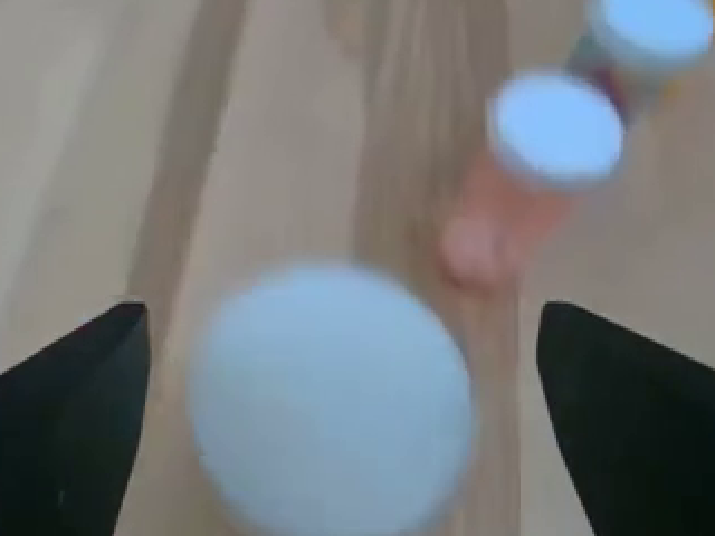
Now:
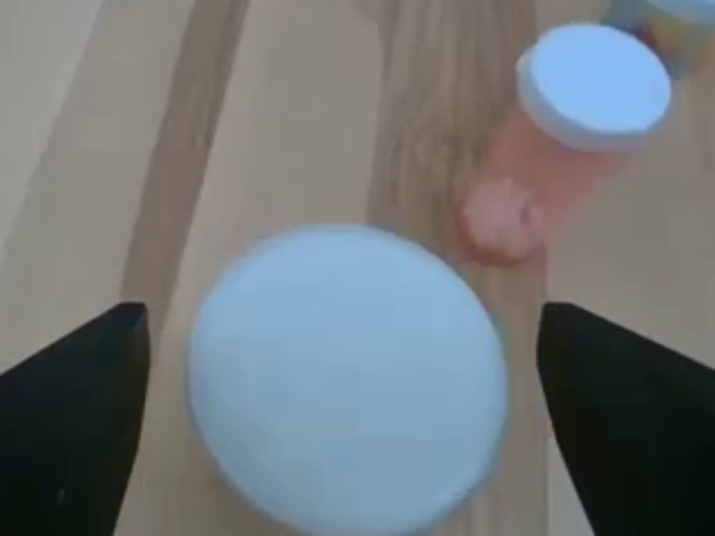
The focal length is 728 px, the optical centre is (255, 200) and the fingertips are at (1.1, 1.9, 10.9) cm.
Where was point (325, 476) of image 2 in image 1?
[309, 491]
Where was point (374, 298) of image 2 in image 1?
[354, 331]
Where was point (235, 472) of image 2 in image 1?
[231, 485]
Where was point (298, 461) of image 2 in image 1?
[286, 476]
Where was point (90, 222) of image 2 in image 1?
[95, 243]
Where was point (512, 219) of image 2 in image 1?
[485, 251]
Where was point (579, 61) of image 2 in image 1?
[540, 111]
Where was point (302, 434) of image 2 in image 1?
[290, 452]
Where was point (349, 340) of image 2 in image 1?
[332, 369]
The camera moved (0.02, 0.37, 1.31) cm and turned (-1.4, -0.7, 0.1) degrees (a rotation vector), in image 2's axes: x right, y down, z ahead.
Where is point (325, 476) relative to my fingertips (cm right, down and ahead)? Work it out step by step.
Same point in image 1: (309, 491)
Lens distortion: small
Corrected for the turn = (309, 491) rotated by (1.4, 0.7, -0.1) degrees = (318, 471)
Shift in x = 318 - 325 = -7 px, too small to triangulate
Depth ≈ 9.3 cm
Right of the camera = (x - centre x) · depth / focal length = (325 - 255) · 9.3 / 728 = 0.9 cm
Down from the camera = (y - centre y) · depth / focal length = (476 - 200) · 9.3 / 728 = 3.5 cm
Offset = (right, down, depth) - fingertips = (0.9, 3.5, 9.3) - (1.1, 1.9, 10.9) = (-0.2, 1.6, -1.6) cm
Would closing now pinch that exact spot? maybe
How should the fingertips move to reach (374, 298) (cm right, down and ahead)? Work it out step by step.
Same point in image 1: (354, 331)
Lens distortion: small, but the point shifts too little to triangulate reliably
Depth ≈ 10.5 cm
Right of the camera = (x - centre x) · depth / focal length = (374 - 255) · 10.5 / 728 = 1.7 cm
Down from the camera = (y - centre y) · depth / focal length = (298 - 200) · 10.5 / 728 = 1.4 cm
Offset = (right, down, depth) - fingertips = (1.7, 1.4, 10.5) - (1.1, 1.9, 10.9) = (0.6, -0.5, -0.4) cm
Would closing now pinch that exact spot? yes
